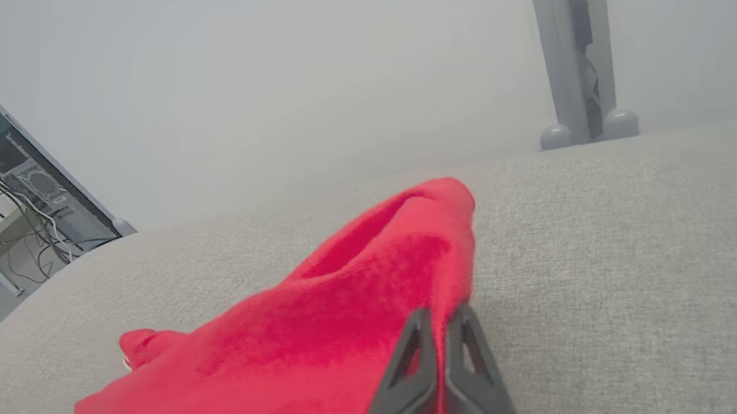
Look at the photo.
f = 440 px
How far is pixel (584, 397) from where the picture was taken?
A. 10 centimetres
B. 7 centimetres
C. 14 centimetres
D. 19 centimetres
C.

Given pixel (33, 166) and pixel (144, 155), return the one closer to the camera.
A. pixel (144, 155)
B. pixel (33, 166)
A.

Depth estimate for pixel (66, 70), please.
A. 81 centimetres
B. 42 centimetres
A.

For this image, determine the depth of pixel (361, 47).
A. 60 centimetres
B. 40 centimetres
A.

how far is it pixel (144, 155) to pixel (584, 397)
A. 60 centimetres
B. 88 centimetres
B.

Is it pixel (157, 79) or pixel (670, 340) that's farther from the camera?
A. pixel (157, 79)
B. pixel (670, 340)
A.

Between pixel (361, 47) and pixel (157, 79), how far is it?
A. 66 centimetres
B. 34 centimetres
B.

